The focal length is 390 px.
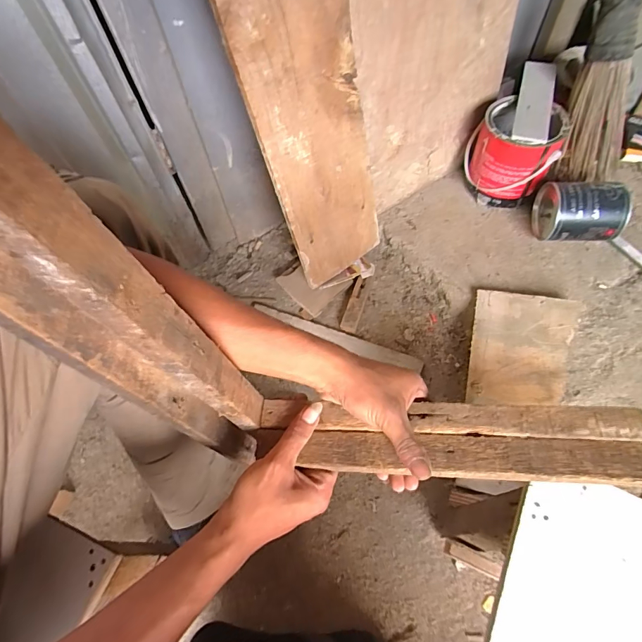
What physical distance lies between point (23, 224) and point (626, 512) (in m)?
0.491

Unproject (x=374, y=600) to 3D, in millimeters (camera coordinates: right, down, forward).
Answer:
(76, 396, 557)

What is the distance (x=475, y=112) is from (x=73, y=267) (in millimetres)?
886

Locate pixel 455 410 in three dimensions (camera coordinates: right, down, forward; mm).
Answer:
(121, 81, 354)

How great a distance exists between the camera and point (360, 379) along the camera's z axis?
1.146 ft

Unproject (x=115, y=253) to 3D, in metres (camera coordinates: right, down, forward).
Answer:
(-0.099, -0.032, 0.189)

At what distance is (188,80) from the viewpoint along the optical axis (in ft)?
1.926

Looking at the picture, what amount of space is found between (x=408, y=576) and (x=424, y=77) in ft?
2.659

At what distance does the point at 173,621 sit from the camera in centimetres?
27.7

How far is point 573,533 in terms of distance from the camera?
0.355m

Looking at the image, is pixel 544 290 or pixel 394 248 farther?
pixel 394 248

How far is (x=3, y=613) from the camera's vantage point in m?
0.393

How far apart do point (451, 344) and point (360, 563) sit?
1.307 ft

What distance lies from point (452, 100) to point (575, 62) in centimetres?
28.7

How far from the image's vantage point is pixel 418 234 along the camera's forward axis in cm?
82.5

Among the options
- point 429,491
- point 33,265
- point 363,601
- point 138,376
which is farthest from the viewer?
point 429,491

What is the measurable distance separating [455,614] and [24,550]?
1.800ft

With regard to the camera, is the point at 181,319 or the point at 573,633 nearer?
the point at 181,319

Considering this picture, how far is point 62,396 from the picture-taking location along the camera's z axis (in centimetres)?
35.6

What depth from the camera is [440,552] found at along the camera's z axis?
22.96 inches

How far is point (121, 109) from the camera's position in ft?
1.857

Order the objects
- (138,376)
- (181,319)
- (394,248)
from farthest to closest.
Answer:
1. (394,248)
2. (138,376)
3. (181,319)

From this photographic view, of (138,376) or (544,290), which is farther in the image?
(544,290)
